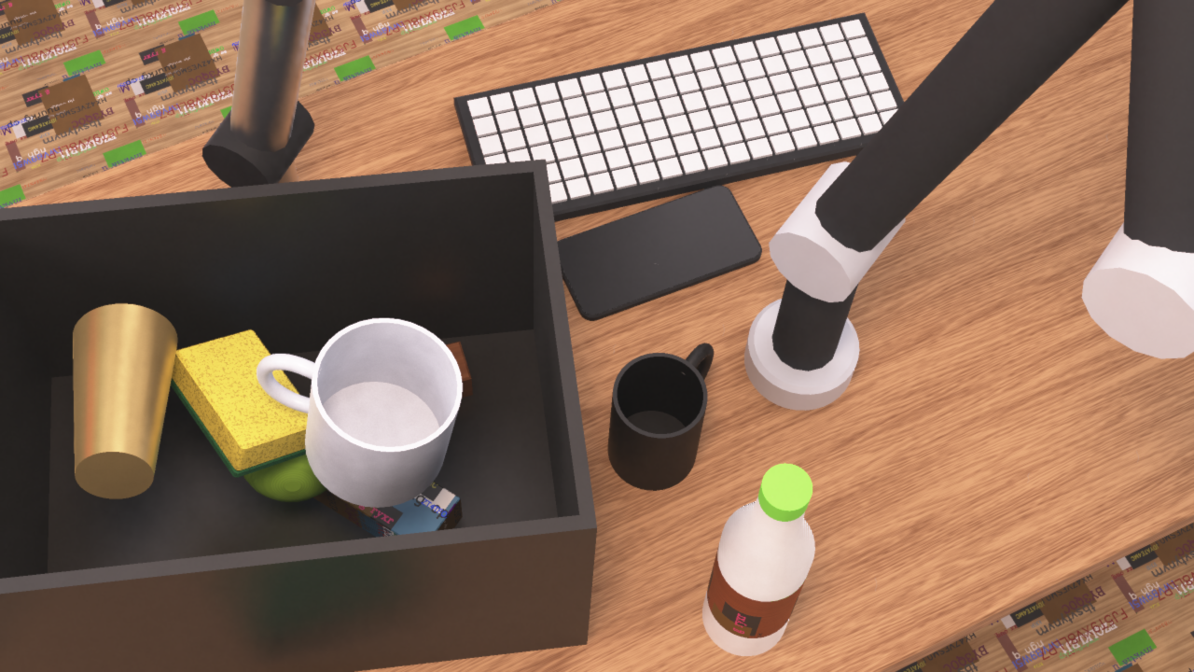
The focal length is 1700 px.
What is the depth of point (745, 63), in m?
1.407
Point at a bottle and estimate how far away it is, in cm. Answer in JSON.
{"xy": [761, 565], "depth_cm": 105.0}
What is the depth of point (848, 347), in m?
1.264
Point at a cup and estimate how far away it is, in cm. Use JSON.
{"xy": [120, 397], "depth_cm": 103.0}
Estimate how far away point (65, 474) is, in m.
1.231
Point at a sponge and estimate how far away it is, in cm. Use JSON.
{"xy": [238, 403], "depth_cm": 109.0}
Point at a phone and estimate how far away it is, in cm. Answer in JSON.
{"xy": [657, 252], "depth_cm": 132.9}
